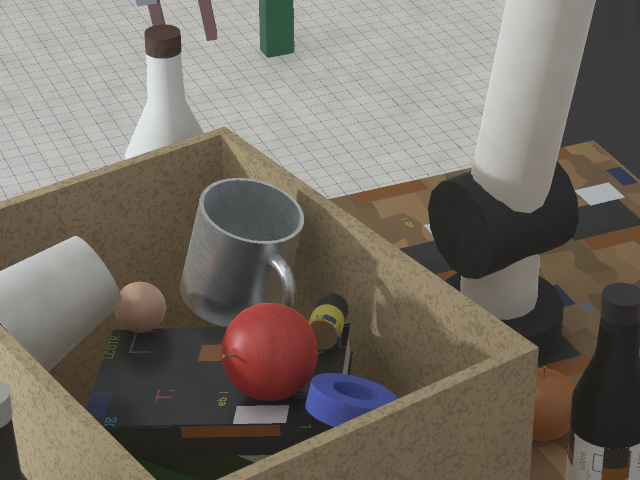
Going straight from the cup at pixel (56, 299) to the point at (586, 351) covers 2 feet.
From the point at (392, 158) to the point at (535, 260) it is 6 feet.
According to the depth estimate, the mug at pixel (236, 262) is 5 feet from the camera.
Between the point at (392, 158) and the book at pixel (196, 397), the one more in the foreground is the book at pixel (196, 397).
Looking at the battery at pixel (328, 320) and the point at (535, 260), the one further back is the point at (535, 260).
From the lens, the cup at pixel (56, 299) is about 4 feet away.
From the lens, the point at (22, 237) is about 5 feet away.
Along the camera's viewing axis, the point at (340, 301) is 5 feet out.
